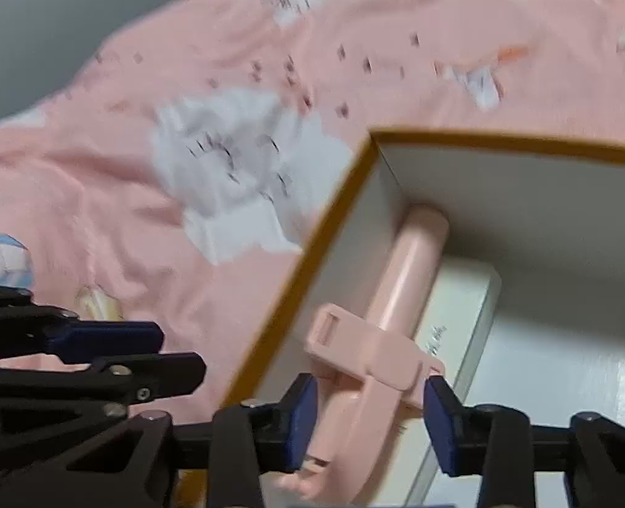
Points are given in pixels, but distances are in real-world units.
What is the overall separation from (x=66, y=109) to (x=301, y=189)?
0.475 m

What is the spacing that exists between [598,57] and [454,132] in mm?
361

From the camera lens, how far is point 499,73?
1.279 ft

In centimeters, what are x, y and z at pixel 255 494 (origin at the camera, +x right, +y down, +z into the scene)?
(-1.0, 3.6, 6.4)

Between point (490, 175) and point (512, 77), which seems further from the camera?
point (512, 77)

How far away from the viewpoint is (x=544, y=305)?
0.842 feet

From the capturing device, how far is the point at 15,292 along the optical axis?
0.579 ft

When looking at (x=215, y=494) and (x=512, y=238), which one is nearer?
(x=215, y=494)

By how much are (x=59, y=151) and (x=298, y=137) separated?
0.937ft

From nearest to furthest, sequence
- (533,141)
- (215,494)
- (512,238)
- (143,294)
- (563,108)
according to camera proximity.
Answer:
(215,494)
(533,141)
(512,238)
(563,108)
(143,294)

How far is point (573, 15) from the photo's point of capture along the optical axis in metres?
0.479

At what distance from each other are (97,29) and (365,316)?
162.0cm

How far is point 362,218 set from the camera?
9.81 inches

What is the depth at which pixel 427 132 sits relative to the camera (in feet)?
0.729

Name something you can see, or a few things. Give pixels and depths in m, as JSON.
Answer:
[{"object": "flat white box", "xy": [470, 305], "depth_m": 0.252}, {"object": "cardboard box", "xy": [596, 151], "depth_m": 0.172}, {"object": "pink gadget", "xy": [380, 330], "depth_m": 0.228}, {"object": "quilt", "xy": [380, 16], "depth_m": 0.549}]

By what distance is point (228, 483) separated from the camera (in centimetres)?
6.7

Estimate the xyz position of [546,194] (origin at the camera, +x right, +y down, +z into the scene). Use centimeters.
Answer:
(11.7, -3.1, 21.2)

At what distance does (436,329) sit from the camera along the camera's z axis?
0.253m
